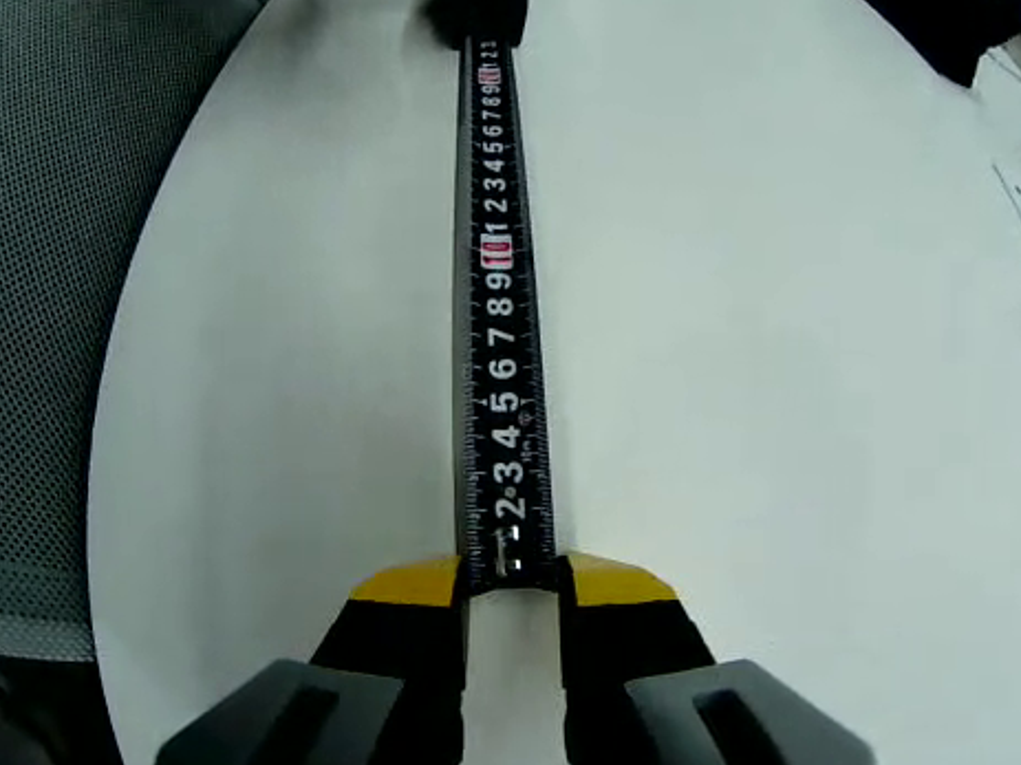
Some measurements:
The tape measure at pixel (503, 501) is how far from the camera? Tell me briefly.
Depth: 11.8 centimeters.
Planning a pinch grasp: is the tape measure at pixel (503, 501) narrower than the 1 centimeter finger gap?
nope
